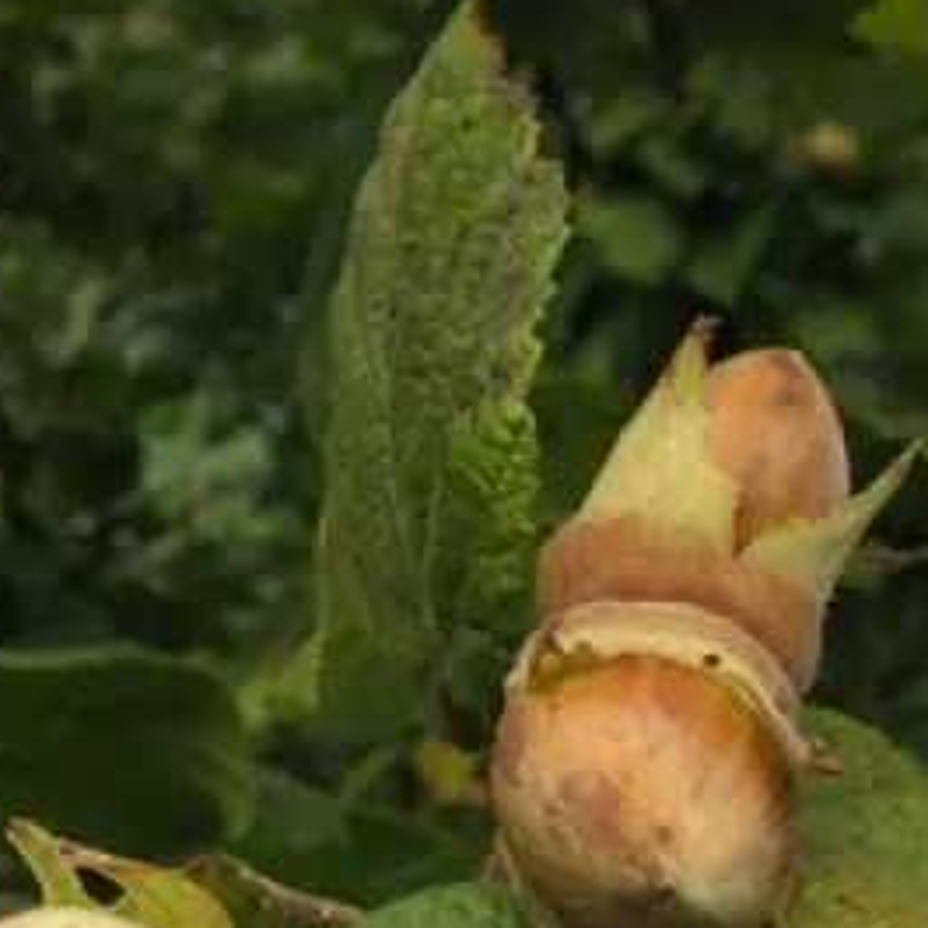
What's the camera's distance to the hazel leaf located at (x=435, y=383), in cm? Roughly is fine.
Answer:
I'd estimate 35 cm.
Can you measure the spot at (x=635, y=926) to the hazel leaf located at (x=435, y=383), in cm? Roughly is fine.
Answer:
~5 cm
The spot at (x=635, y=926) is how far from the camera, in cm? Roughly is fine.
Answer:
Looks like 31 cm.
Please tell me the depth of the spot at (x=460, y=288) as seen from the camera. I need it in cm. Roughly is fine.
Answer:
Maybe 35 cm.
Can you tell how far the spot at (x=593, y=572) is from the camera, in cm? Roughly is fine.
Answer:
Approximately 32 cm.
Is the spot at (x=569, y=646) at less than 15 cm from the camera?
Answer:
no
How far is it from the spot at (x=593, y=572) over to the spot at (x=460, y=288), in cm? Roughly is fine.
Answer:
I get 3 cm.
